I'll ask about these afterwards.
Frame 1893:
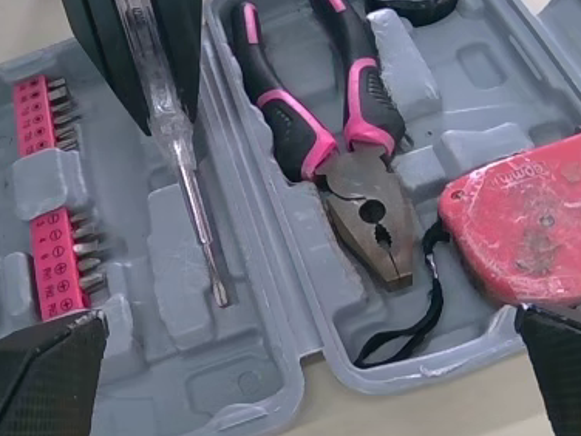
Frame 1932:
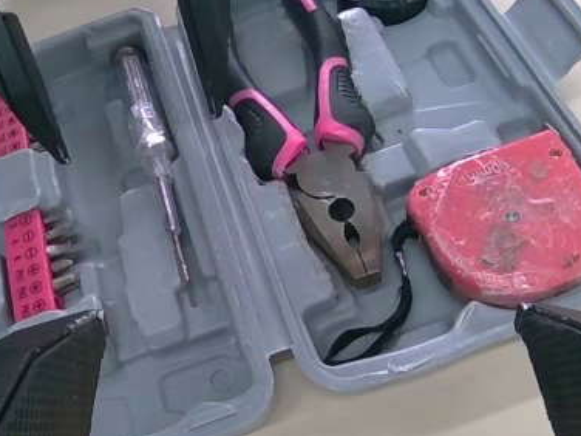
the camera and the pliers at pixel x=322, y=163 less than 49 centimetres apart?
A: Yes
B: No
A
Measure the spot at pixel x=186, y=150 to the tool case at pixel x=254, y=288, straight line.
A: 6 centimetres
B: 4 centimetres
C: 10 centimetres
A
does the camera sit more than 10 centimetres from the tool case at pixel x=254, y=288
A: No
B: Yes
B
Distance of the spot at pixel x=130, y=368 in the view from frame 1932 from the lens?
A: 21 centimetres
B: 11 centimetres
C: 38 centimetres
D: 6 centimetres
A
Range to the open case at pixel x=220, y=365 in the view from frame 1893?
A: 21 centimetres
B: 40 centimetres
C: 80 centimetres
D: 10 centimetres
A
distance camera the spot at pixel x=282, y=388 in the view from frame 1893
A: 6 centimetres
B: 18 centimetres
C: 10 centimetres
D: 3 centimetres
B
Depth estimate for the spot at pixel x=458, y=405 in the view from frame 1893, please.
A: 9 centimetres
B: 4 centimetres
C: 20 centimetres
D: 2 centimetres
C
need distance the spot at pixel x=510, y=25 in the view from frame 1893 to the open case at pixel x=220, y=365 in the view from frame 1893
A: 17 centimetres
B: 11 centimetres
A
